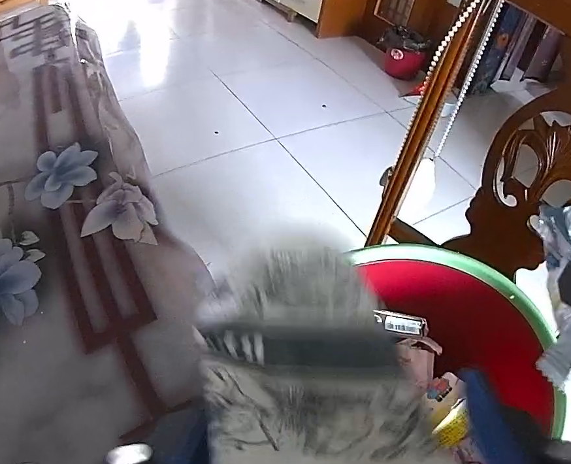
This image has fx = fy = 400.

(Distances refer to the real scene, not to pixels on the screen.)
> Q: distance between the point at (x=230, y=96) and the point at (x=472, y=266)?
Just about 159 cm.
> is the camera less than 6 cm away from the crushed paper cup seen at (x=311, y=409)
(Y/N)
N
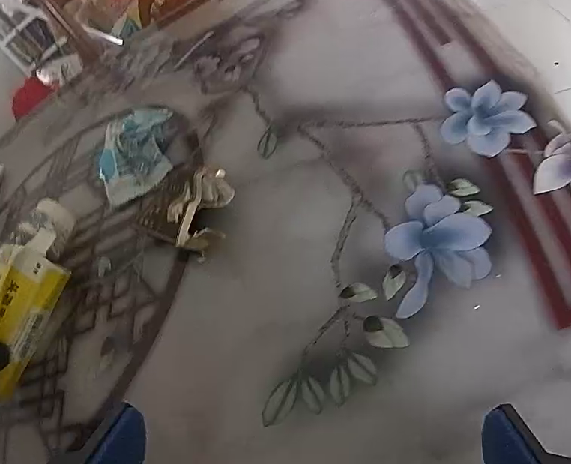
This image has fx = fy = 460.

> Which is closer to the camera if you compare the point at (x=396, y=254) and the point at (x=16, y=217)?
the point at (x=396, y=254)
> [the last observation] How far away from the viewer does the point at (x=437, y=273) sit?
About 21 cm.
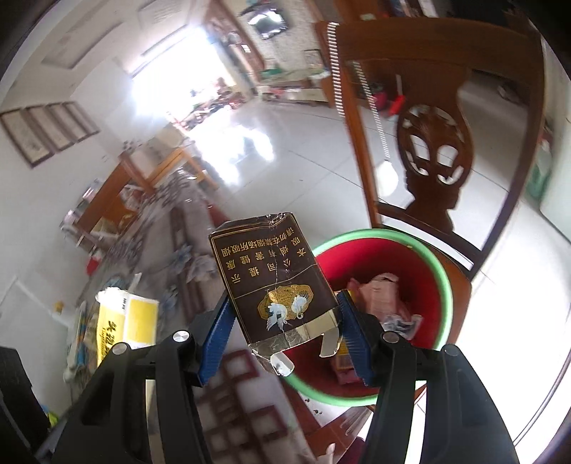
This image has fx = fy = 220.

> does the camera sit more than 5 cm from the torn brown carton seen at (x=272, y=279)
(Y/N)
Y
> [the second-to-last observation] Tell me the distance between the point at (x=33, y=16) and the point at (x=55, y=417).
Around 109 cm.
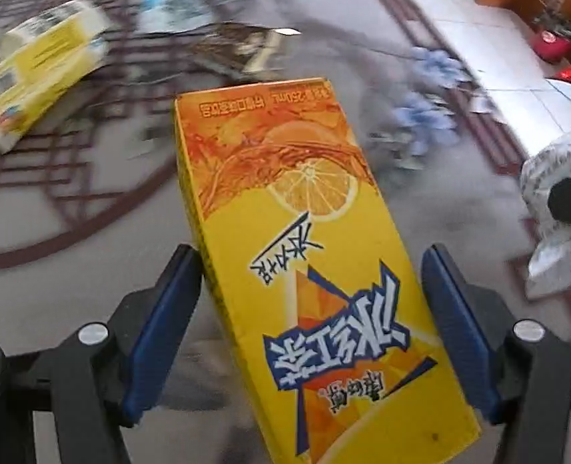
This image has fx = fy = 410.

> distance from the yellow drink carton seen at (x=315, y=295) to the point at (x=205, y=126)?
It's about 6 cm.
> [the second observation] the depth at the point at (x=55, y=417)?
28 cm or so.
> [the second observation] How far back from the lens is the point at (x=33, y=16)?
Roughly 96 cm from the viewpoint.
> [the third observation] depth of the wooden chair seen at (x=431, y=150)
The camera is 31 cm from the wooden chair seen at (x=431, y=150).
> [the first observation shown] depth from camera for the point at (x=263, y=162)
The point at (x=263, y=162) sits about 144 cm away.
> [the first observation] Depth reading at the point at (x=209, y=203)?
Roughly 127 cm from the viewpoint.
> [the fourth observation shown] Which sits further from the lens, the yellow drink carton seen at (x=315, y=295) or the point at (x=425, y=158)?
I'd go with the point at (x=425, y=158).
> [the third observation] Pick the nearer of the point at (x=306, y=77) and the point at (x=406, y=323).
That's the point at (x=406, y=323).
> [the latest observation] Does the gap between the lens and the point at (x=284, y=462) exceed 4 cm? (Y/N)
Y
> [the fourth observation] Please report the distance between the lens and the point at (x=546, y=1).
I'd say 185 cm.
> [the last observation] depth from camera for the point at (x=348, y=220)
Roughly 12 cm from the viewpoint.
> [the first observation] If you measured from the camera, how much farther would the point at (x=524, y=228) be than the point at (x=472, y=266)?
About 13 cm further away.
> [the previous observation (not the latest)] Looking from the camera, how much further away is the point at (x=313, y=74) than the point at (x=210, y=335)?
Something like 193 cm.
